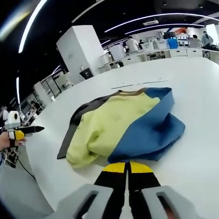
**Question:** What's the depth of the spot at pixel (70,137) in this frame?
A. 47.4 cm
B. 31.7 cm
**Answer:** B

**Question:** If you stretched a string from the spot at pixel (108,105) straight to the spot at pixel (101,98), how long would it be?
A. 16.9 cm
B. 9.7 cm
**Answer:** B

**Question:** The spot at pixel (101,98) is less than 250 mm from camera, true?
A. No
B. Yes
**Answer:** A

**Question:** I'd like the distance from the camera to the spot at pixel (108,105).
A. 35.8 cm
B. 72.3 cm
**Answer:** A

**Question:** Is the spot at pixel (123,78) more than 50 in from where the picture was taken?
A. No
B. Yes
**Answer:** A

